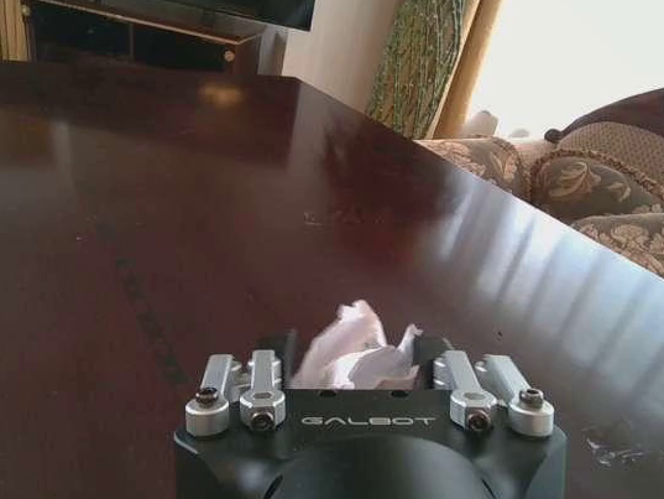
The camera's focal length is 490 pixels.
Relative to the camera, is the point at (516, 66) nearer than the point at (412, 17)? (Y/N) N.
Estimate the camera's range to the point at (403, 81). Close to 2.03 m.
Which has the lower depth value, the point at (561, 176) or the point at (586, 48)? Looks like the point at (561, 176).
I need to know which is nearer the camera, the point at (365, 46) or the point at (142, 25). I'd say the point at (142, 25).
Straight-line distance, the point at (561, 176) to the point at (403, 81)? 0.89 m or so.
